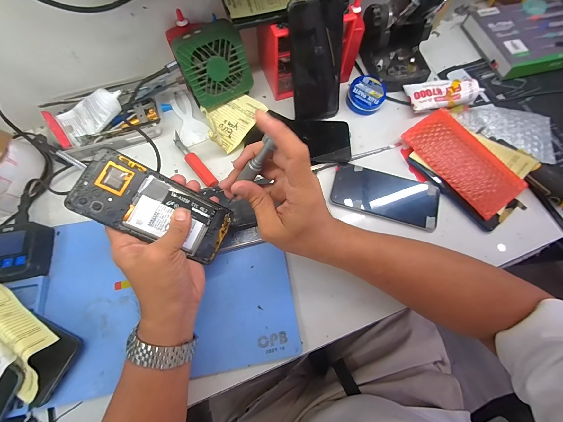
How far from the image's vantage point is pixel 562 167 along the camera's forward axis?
0.423 metres

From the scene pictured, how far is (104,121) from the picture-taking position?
39.2 centimetres

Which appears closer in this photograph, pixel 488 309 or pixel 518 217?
pixel 488 309

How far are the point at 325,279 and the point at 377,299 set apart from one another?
72 millimetres

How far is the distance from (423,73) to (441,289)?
38.2 centimetres

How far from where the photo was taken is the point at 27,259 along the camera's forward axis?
31.4 centimetres

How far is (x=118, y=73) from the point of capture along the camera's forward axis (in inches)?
15.76

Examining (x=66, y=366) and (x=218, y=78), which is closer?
(x=66, y=366)

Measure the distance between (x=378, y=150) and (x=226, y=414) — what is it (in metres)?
0.539

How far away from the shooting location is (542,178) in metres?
0.382

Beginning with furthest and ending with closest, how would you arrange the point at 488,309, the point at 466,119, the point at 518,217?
the point at 466,119 → the point at 518,217 → the point at 488,309

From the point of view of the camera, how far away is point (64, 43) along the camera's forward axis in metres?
0.351

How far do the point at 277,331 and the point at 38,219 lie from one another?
1.222ft

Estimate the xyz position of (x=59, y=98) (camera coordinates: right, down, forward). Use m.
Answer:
(-0.340, -0.173, 0.390)

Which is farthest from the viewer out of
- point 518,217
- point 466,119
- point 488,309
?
point 466,119

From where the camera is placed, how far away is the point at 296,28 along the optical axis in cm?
33.7

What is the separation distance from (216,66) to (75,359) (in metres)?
0.420

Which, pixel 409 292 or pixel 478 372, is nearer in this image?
pixel 409 292

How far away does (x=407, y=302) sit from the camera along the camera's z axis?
0.304 m

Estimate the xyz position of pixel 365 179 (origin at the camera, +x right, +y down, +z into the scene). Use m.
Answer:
(0.130, -0.049, 0.393)

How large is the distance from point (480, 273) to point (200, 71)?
0.457 meters

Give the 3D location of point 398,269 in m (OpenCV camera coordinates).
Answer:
(0.129, 0.065, 0.280)

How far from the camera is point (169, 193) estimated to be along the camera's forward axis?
0.287 m
